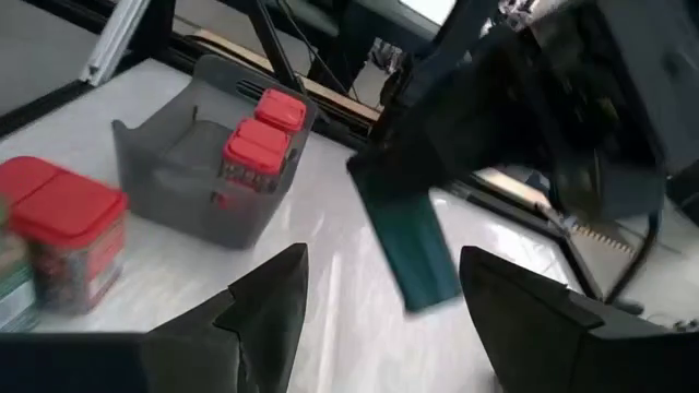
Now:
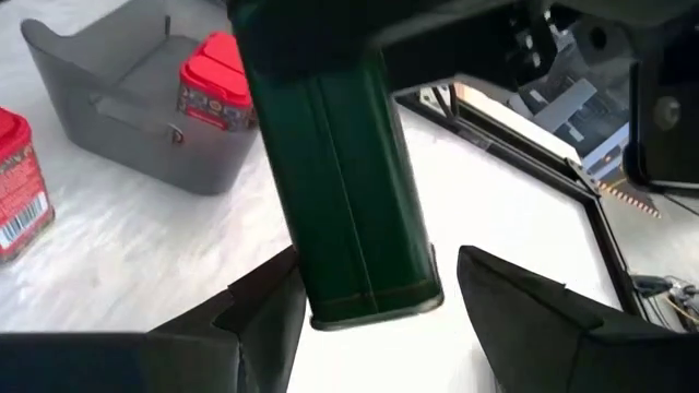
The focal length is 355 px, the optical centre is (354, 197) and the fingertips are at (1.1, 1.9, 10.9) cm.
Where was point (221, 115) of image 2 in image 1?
[253, 181]
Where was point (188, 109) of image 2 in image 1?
[227, 178]
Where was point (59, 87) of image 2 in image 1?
[130, 167]
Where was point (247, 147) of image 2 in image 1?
[273, 205]
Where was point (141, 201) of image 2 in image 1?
[187, 256]
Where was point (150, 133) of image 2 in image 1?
[196, 197]
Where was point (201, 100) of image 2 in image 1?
[239, 171]
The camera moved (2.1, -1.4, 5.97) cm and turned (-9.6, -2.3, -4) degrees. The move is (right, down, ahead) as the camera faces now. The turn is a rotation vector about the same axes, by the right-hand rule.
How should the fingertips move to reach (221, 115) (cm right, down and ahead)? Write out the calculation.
Same point in image 1: (253, 181)
Lens distortion: small
Without the rotation = (253, 181) rotated by (9.6, 2.3, 4) degrees = (270, 114)
Parallax in x = 270 - 221 = 49 px
Pixels from centre = 270 - 354 = -84 px
Depth = (focal length · move right - pixels from centre · move ahead) / parallax = (355 · 2.1 - (-84) · 5.97) / 49 = (745.5 - (-501.48)) / 49 = 1246.98 / 49 = 25.4 cm
Right of the camera ≈ -9.7 cm
Down from the camera ≈ -6.0 cm
Offset = (right, down, depth) - fingertips = (-9.7, -6.0, 25.4) - (1.1, 1.9, 10.9) = (-10.8, -7.9, 14.5) cm
Would closing now pinch that exact spot? no
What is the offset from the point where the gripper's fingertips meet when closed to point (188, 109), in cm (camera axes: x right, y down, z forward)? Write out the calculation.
Same point in image 1: (227, 178)
Lens distortion: small
Without the rotation = (227, 178) rotated by (9.6, 2.3, 4) degrees = (244, 109)
Parallax in x = 244 - 188 = 56 px
Pixels from centre = 244 - 354 = -110 px
Depth = (focal length · move right - pixels from centre · move ahead) / parallax = (355 · 2.1 - (-110) · 5.97) / 56 = (745.5 - (-656.7)) / 56 = 1402.2 / 56 = 25.0 cm
Right of the camera ≈ -11.8 cm
Down from the camera ≈ -6.3 cm
Offset = (right, down, depth) - fingertips = (-11.8, -6.3, 25.0) - (1.1, 1.9, 10.9) = (-12.9, -8.2, 14.1) cm
Would closing now pinch that exact spot? no
